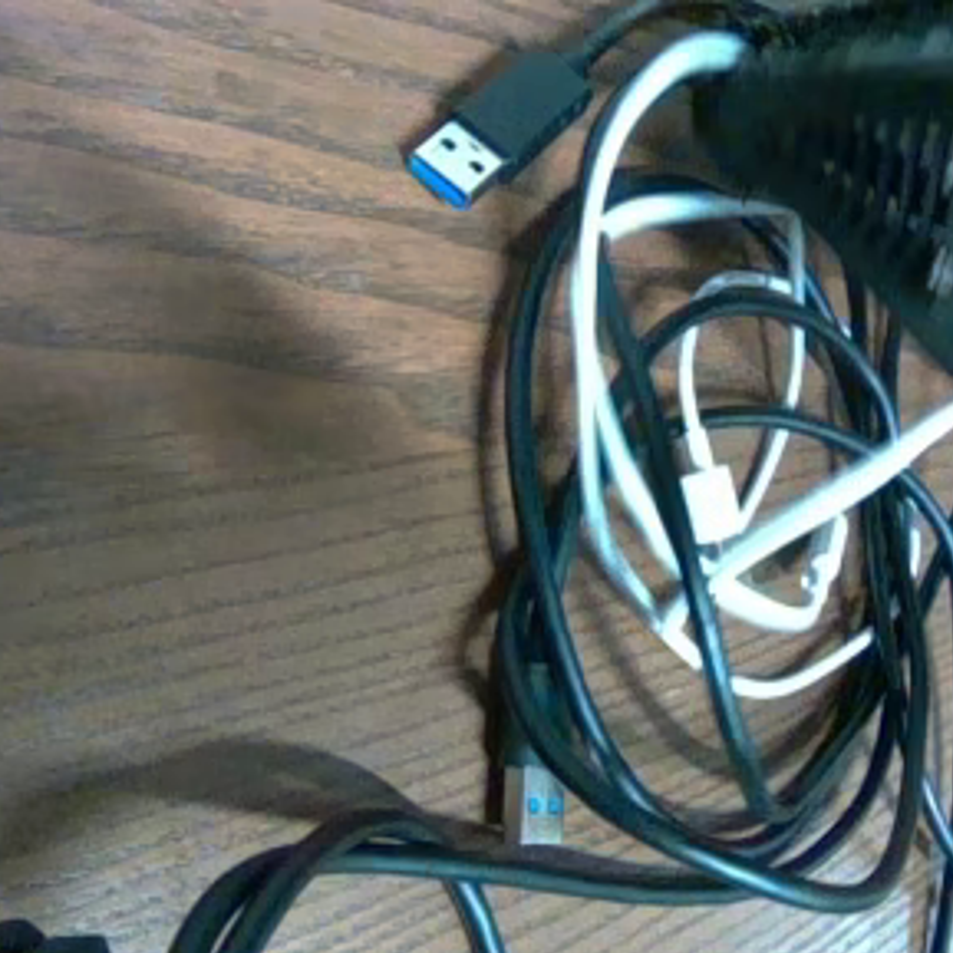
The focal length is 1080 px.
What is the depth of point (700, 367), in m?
0.231
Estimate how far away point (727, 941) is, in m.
0.217
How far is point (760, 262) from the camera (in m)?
0.250
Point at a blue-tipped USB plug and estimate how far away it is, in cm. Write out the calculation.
Position in the image: (529, 103)
Opposite edges: (474, 97), (532, 160)
Size in pixels = sqrt((532 - 474)^2 + (160 - 97)^2) = 86 px
Real size: about 1.5 cm
Depth = focal length * real size / size in pixels = 1080 * 1.5 / 86 = 18.8 cm
